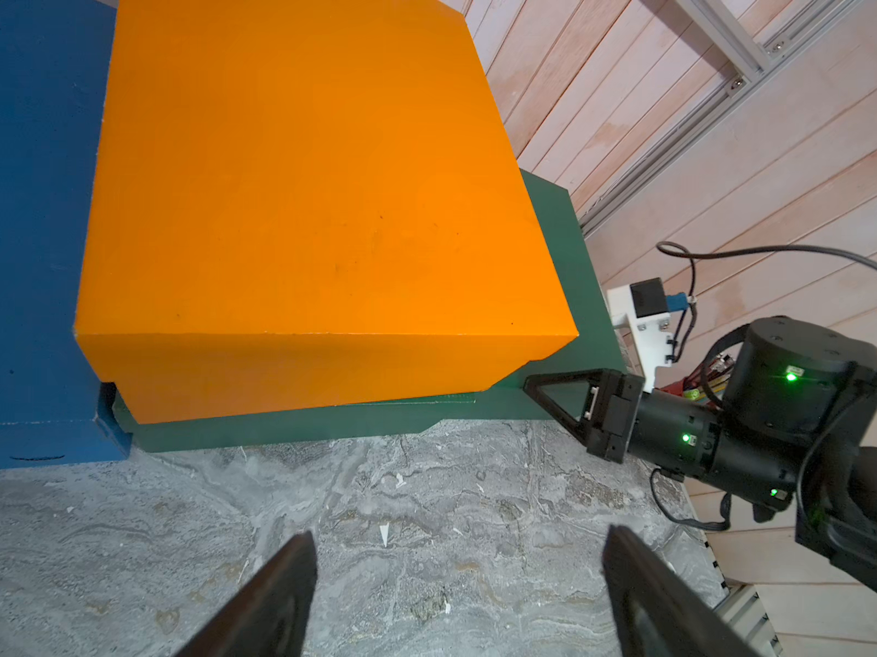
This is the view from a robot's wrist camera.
[request] how far should the hand go to the side and up or down to be in front of the blue box seen at [27, 53]
Give it in meters. Roughly is fine.
[reply] 0.31 meters left, 0.14 meters up
[request] The orange box seen at [319, 261] is the target. How far do I shift sideways and vertically to align? Give it in meters. Roughly is fine.
[reply] 0.07 meters left, 0.04 meters up
[request] Would the gripper still be short of the blue box seen at [27, 53] after advancing 0.11 meters in the direction it points? Reply YES or NO.
[reply] YES
[request] Determine the axial distance between the fingertips and the orange box seen at [319, 261]. Give it in meters. Roughly is fine.
[reply] 0.11 meters
